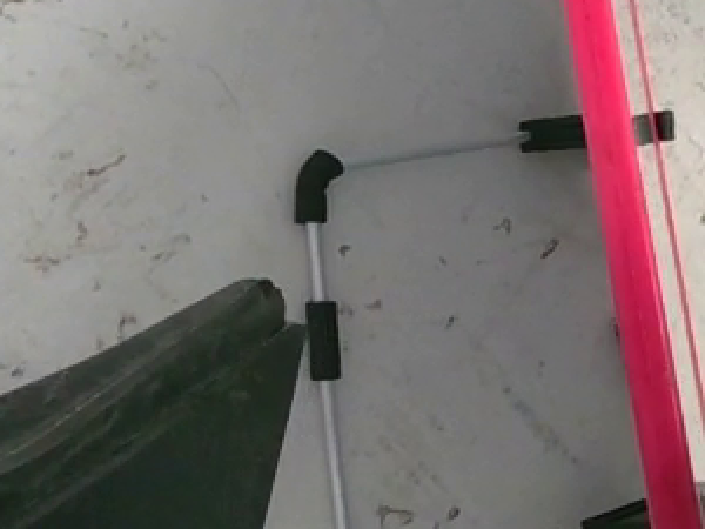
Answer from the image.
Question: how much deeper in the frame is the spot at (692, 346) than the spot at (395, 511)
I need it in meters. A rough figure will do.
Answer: About 0.08 m.

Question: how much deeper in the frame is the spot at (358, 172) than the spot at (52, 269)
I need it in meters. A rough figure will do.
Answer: About 0.05 m.

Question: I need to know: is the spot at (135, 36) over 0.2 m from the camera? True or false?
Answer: True.

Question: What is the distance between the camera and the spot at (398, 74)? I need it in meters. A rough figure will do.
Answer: About 0.38 m.

